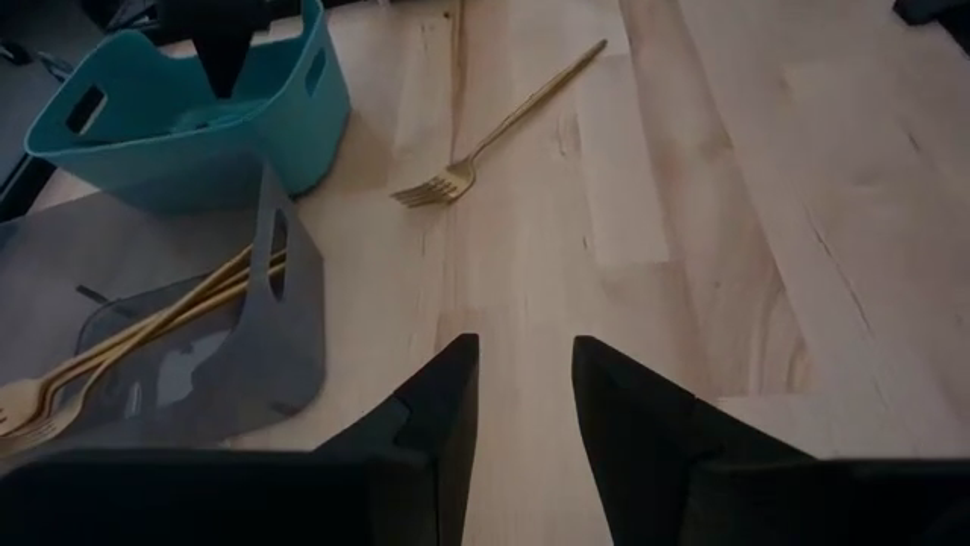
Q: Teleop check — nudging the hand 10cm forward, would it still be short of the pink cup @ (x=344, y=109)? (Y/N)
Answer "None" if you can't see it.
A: None
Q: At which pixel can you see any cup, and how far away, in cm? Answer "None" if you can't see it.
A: None
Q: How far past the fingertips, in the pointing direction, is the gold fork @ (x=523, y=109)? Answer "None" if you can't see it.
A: 28.0cm
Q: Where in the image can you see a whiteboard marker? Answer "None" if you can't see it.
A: None
